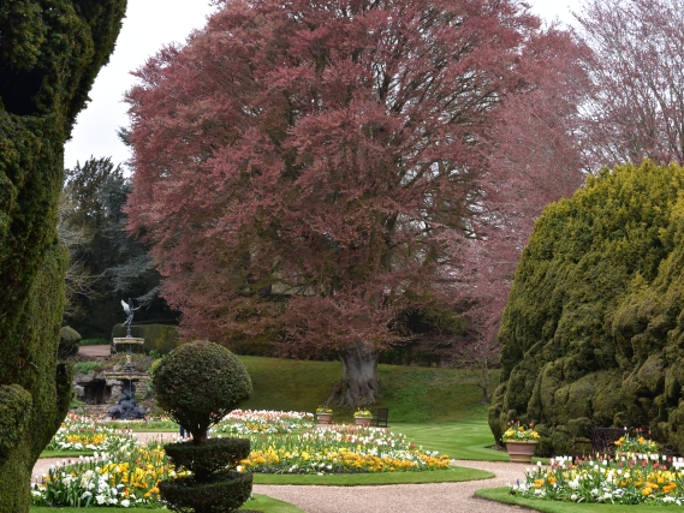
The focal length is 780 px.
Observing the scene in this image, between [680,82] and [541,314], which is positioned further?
[680,82]

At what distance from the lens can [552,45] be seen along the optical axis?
89.2ft

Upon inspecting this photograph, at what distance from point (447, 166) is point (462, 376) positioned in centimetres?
793

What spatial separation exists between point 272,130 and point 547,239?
44.2ft

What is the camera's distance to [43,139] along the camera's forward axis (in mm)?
5273

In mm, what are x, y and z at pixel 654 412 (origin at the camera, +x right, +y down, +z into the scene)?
(4841, 2421, 11980)

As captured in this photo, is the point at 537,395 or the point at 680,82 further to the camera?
the point at 680,82

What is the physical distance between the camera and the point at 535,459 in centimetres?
1392

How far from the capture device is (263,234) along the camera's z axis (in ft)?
87.1

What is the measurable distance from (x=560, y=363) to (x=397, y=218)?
1497cm

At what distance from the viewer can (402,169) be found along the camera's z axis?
26.3 meters

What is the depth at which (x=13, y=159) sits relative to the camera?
16.2 ft

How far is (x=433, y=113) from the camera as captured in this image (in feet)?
84.5

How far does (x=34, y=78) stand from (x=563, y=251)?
12024 mm

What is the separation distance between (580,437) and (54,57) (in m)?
10.9

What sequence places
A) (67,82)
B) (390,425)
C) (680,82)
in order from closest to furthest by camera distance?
(67,82), (680,82), (390,425)

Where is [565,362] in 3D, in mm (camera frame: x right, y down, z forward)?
(4111, 1945, 14253)

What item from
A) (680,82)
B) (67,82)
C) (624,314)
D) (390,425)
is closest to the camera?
(67,82)

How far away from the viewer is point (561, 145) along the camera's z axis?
20.2 metres

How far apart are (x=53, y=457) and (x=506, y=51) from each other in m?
19.6

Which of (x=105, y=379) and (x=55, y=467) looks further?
(x=105, y=379)

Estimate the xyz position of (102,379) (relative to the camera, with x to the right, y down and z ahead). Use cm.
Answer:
(-850, 436, 2789)

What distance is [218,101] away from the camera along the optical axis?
25.6 meters
